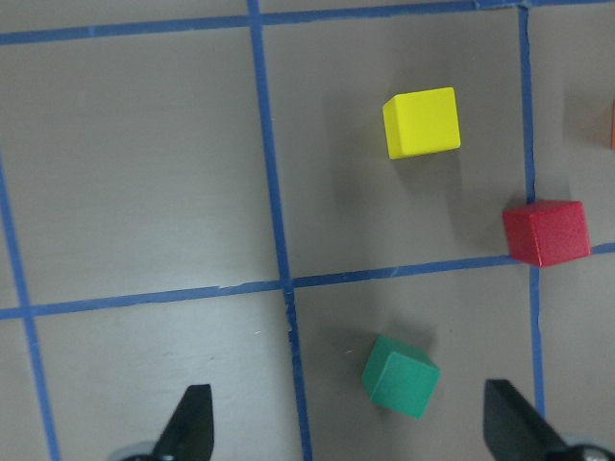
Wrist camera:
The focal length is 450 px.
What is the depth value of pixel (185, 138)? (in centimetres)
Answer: Roughly 39.7 centimetres.
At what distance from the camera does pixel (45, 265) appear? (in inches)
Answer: Roughly 15.7 inches.
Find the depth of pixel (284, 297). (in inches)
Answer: Roughly 16.5 inches.
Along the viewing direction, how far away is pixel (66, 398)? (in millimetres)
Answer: Roughly 414 millimetres.
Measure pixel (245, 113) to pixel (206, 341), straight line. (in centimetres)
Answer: Roughly 21.3 centimetres.
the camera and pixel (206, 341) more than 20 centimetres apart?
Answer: Yes.
